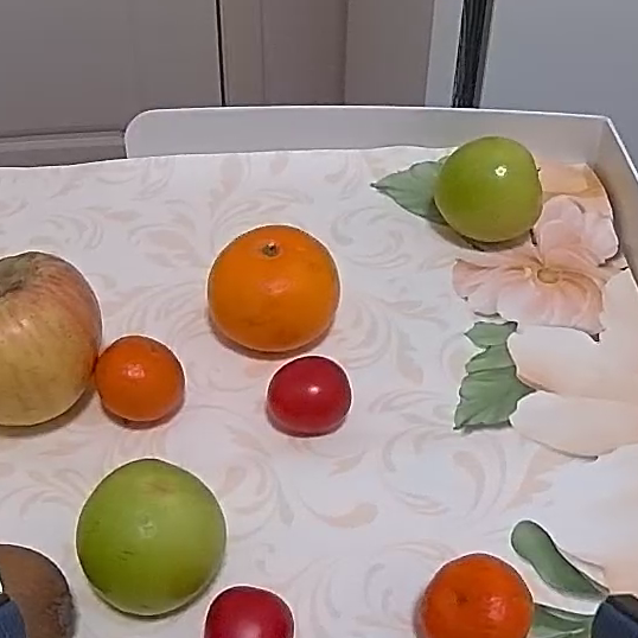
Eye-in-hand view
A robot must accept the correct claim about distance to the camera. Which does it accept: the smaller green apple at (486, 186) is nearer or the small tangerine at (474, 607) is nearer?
the small tangerine is nearer
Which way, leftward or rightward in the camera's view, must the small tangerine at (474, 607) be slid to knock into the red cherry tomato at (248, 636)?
leftward
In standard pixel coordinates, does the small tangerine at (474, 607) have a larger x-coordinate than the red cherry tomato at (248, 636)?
yes
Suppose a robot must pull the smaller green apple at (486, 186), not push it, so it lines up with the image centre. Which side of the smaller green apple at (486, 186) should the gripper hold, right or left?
left
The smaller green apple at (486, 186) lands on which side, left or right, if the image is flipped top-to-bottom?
right
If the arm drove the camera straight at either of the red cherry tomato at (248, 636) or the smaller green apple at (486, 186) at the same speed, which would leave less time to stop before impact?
the red cherry tomato
